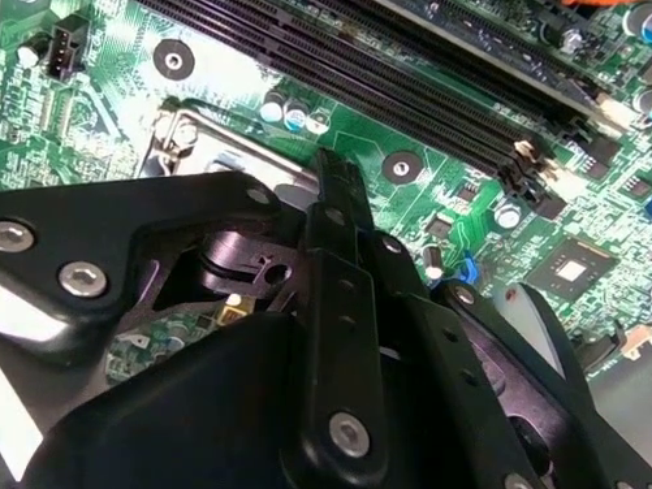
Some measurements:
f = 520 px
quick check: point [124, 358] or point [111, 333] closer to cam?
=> point [111, 333]
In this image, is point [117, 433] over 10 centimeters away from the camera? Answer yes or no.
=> No
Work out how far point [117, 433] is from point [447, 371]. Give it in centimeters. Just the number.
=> 5.2
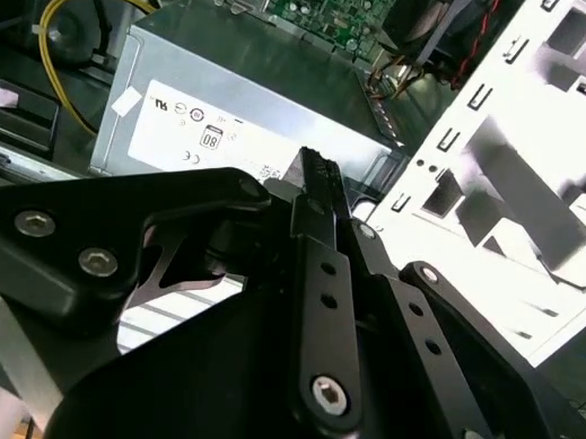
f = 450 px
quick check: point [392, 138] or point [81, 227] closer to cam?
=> point [81, 227]
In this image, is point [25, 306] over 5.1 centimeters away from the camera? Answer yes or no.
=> Yes
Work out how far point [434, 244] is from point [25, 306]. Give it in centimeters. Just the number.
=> 41.8
